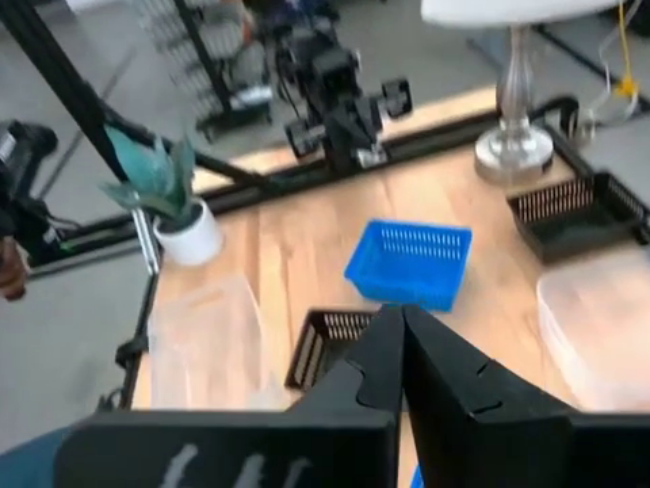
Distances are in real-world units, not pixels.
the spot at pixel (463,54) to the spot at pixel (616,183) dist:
262.0 centimeters
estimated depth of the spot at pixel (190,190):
70.7 centimeters
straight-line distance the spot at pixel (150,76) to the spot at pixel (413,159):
336.8 centimeters
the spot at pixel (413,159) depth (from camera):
80.8 centimeters
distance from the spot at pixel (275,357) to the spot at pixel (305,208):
30.0 centimeters
